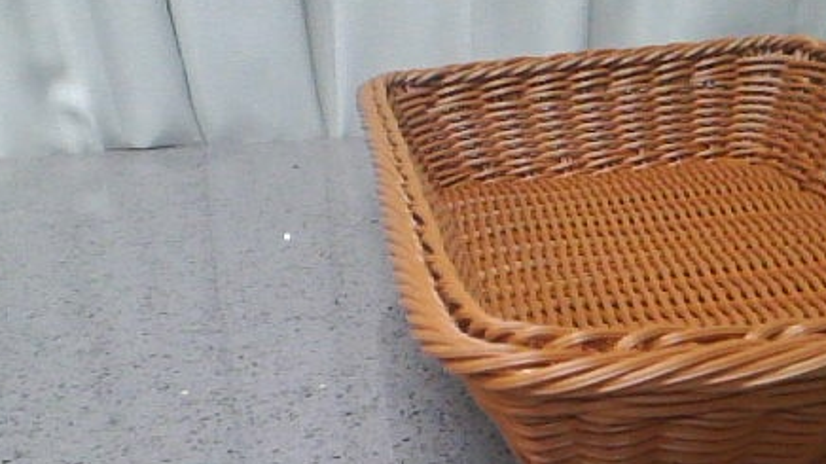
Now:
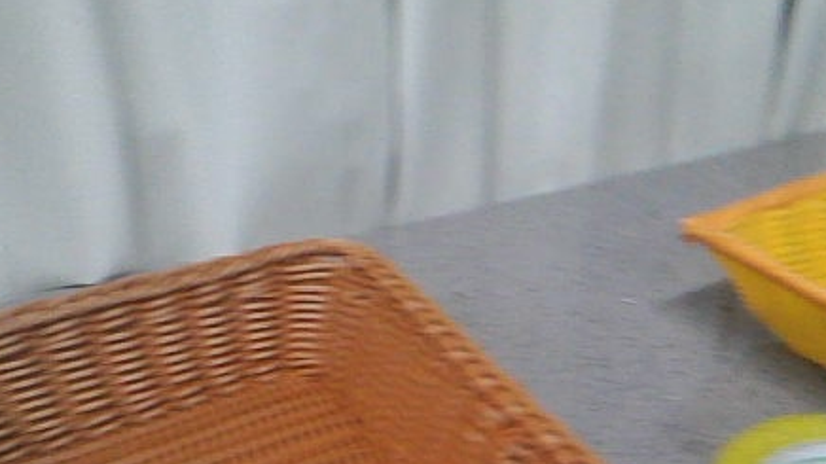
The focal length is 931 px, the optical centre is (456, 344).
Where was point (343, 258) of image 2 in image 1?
[800, 49]
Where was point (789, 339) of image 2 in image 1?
out of view
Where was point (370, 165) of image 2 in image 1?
[812, 31]
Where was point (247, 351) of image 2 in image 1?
[691, 132]
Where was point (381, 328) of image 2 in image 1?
out of view
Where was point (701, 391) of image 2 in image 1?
out of view
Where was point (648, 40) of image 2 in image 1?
out of view
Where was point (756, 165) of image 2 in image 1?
out of view
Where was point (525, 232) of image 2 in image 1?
out of view
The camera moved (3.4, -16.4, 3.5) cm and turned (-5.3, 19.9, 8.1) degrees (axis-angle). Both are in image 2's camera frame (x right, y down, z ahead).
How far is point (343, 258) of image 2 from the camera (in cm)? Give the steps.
In image 1: (800, 49)
Lens distortion: small
With the camera's turn undone = (800, 49) rotated by (5.3, -19.9, -8.1) degrees = (420, -52)
Parallax in y = -52 - 258 = -310 px
Pixels from centre = -52 - 344 = -396 px
Depth = (focal length * move down - pixels from centre * move ahead) / parallax = (931 * (-16.4) - (-396) * 3.5) / (-310) = (-15268.4 - (-1386)) / (-310) = -13882.4 / (-310) = 44.8 cm
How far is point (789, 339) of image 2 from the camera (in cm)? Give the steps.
In image 1: out of view, so can't triangulate
Depth ~ 47.6 cm
